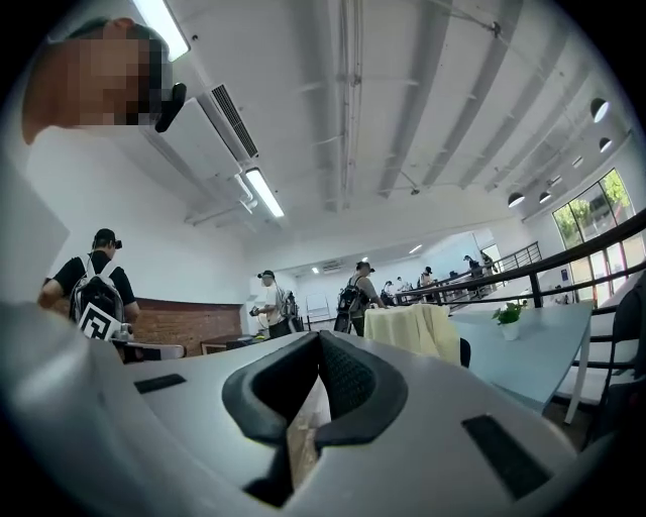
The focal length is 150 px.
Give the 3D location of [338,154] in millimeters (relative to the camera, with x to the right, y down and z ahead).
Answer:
(291, -1685, 2282)

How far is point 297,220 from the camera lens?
13.611 feet

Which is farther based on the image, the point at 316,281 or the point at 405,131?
the point at 316,281

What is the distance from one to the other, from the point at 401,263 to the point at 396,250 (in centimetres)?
57.1

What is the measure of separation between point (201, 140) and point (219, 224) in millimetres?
2278

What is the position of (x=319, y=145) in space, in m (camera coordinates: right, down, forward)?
(-0.031, -1.843, 2.247)

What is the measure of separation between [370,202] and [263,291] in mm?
3765

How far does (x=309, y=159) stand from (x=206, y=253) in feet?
8.748

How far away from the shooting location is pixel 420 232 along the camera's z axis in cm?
370.3

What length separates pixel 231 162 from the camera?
1.471 metres

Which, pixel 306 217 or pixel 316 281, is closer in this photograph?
pixel 306 217

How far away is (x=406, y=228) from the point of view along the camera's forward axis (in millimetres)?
3774

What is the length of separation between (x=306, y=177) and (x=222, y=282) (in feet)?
9.243

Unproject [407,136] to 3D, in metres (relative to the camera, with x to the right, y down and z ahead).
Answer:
(1.621, -2.238, 2.220)

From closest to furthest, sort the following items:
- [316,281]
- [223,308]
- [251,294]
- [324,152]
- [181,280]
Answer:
[181,280], [324,152], [223,308], [251,294], [316,281]

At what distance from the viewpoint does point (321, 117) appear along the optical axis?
1.785 metres

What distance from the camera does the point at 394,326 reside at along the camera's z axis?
1.626 ft

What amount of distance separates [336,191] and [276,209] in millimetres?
1472

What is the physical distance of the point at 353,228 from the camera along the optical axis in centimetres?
390.8

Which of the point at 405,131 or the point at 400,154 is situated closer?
the point at 405,131

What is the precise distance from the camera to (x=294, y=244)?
3970mm

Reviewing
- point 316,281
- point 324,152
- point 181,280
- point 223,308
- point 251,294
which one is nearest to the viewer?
point 181,280

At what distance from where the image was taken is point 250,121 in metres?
1.588
